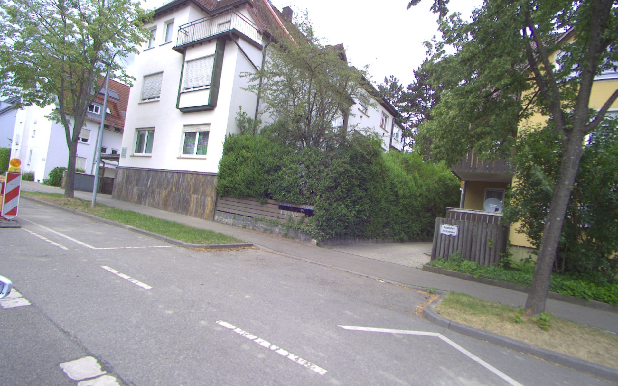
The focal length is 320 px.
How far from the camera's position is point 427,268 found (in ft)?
28.9

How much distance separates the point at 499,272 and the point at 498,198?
30.0 ft

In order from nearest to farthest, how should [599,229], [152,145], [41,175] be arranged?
[599,229]
[152,145]
[41,175]

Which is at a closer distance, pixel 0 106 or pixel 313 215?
pixel 313 215

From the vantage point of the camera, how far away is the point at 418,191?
2007 centimetres

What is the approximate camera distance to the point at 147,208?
54.1 feet

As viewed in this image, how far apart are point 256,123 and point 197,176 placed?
12.1 feet

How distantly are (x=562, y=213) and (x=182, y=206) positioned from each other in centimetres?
1459

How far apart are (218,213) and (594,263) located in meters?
12.5

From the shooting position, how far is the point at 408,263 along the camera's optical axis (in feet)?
32.5

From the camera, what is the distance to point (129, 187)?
60.5ft

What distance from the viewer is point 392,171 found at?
630 inches

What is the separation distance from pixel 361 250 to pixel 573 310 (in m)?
6.41

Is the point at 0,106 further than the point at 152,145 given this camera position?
Yes

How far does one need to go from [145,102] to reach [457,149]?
18166 mm

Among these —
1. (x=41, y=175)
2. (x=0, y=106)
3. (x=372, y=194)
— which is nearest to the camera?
(x=372, y=194)

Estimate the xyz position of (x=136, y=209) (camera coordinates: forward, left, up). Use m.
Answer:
(15.64, 8.54, -0.38)

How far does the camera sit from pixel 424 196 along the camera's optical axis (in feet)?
72.0

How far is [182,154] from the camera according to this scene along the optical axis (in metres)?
16.3

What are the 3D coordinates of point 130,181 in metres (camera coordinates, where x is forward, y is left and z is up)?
(18.42, 10.42, 1.10)

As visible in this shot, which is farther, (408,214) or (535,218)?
(408,214)

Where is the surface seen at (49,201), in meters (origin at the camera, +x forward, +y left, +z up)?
(14.24, 11.70, 0.02)

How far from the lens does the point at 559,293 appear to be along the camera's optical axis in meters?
7.21
